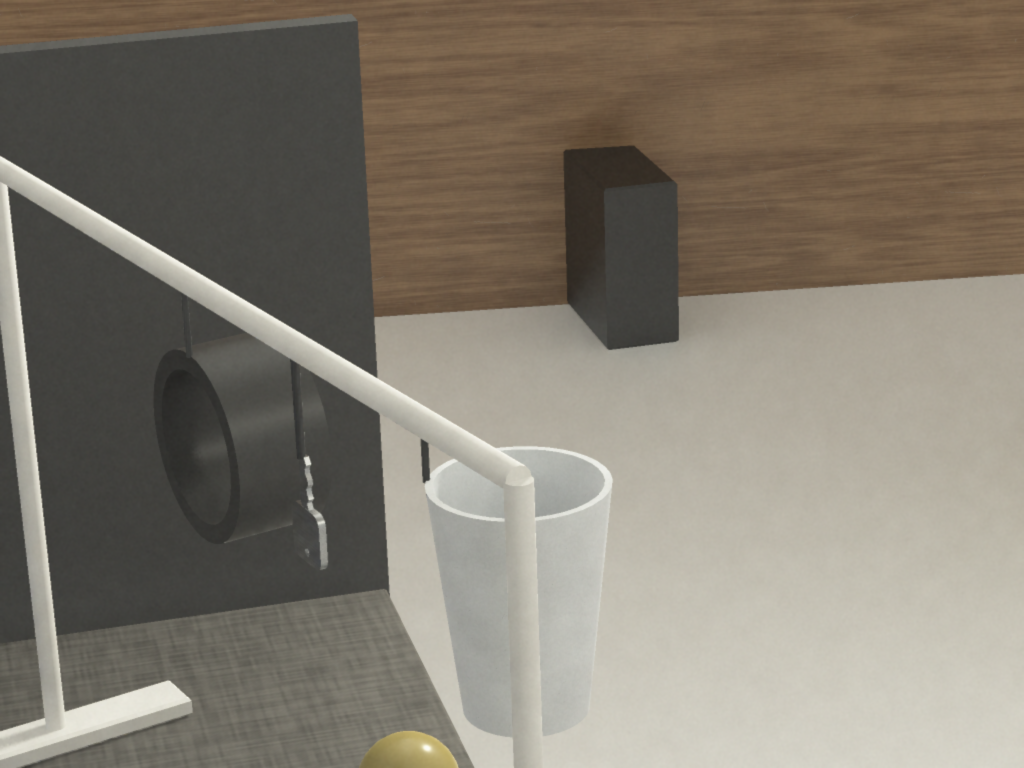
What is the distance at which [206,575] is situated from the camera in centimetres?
169.8

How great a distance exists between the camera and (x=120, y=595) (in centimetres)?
168.7

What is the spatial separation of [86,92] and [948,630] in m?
1.757

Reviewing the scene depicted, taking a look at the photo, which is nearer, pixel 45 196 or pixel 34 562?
pixel 45 196

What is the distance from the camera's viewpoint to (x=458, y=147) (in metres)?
4.075

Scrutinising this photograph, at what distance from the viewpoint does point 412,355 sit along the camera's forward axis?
13.104ft

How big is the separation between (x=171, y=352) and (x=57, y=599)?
0.499 meters

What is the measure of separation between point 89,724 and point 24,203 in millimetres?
324

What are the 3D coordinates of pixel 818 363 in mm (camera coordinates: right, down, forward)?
(465, -31, 3904)

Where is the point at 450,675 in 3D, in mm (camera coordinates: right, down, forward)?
(-72, 340, 3003)

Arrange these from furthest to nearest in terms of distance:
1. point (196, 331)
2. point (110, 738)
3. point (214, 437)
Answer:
point (196, 331) > point (110, 738) > point (214, 437)

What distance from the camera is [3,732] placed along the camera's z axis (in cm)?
149.5

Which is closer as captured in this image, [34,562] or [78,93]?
[34,562]

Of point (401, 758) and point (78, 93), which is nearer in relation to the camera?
point (401, 758)

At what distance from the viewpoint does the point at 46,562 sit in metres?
1.459

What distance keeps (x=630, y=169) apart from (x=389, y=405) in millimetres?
2983

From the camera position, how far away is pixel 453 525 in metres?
0.996

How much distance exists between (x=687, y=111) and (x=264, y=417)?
296.5cm

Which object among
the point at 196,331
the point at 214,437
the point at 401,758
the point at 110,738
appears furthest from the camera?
the point at 196,331

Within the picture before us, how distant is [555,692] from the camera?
102.3cm

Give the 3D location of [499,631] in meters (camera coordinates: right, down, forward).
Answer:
(-0.005, 0.097, 1.008)

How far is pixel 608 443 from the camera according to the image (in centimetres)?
363.9

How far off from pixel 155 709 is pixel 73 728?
5.0 centimetres
